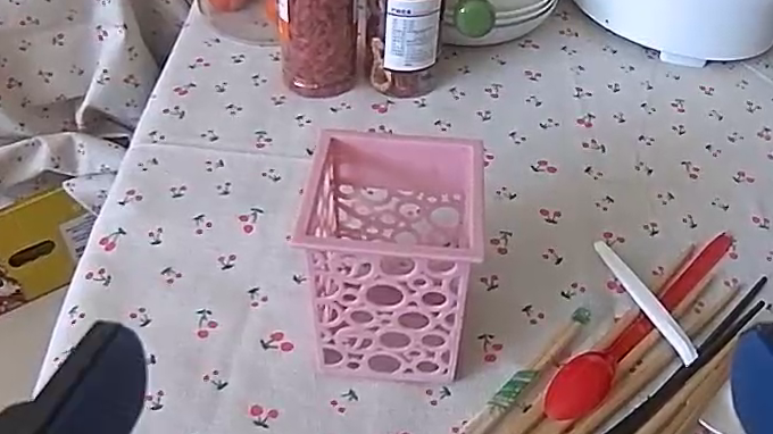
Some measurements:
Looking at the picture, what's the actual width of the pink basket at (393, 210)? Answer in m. ~0.067 m
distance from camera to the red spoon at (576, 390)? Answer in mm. ~321 mm
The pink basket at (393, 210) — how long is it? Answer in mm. ~119 mm
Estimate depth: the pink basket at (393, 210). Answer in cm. ~35.0 cm
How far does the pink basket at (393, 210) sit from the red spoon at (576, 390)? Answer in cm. ~12.8 cm
